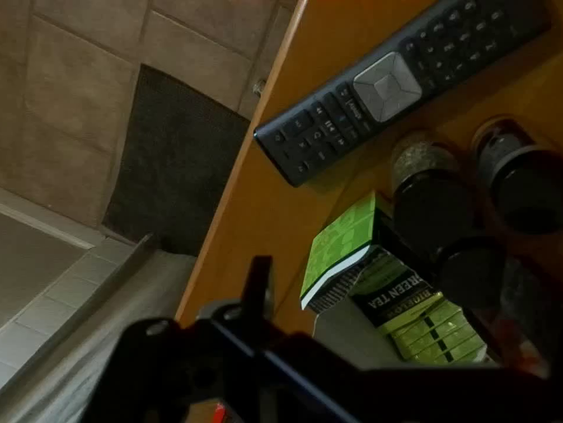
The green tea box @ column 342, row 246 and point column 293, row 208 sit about 8.0 centimeters from each other.
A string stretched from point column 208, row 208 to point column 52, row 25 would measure 71.0 centimeters.
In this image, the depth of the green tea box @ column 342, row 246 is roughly 27.8 centimeters.
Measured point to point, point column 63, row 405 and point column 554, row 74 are 117.1 centimeters apart.
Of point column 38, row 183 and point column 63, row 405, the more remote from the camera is point column 38, row 183.
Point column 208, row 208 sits 149.0 centimeters from the camera.
